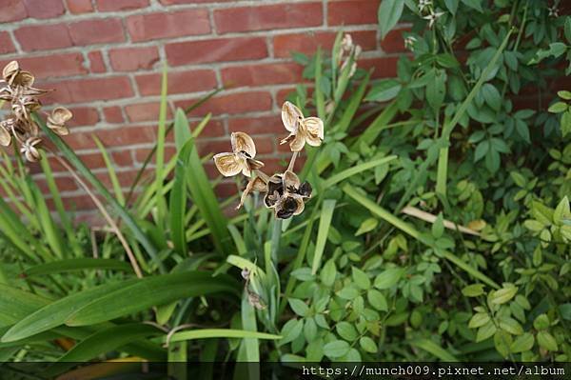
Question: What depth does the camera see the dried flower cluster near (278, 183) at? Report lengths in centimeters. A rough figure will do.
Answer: The dried flower cluster near (278, 183) sits about 81 centimeters away.

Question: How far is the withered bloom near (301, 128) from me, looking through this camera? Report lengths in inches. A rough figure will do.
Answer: Looks like 31 inches.

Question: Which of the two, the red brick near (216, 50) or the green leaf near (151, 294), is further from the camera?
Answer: The red brick, I'd say.

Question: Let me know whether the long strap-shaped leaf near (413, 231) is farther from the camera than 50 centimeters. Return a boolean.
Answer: true

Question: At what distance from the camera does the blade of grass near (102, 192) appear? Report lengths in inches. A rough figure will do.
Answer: Around 42 inches.

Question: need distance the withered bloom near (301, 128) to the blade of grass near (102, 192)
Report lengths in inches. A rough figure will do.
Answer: Somewhere around 16 inches.

